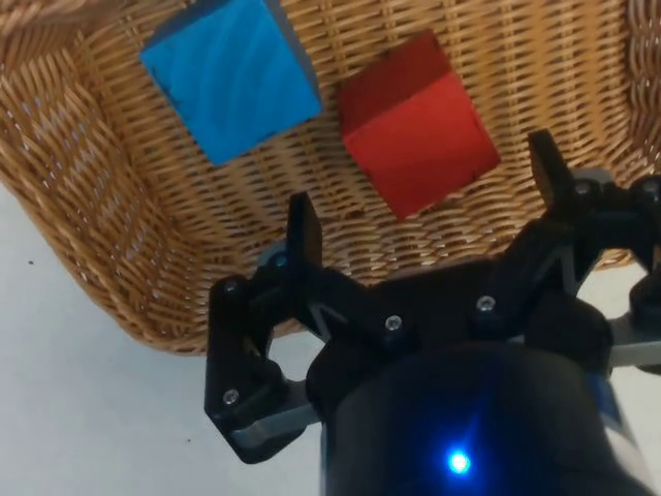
### Looking at the red block located at <417, 126>, how wide is it, in cm? No need to be exact.
roughly 5 cm

### distance the blue block located at <230, 75> and the red block located at <417, 126>
I need it in cm. No need to be exact.
roughly 7 cm

### Need depth of the blue block located at <230, 75> from the camera. I need it in cm. No need to be exact.
roughly 24 cm

### Distance from camera: which is greater, the red block located at <417, 126> or the wicker basket located at <93, 207>?
the wicker basket

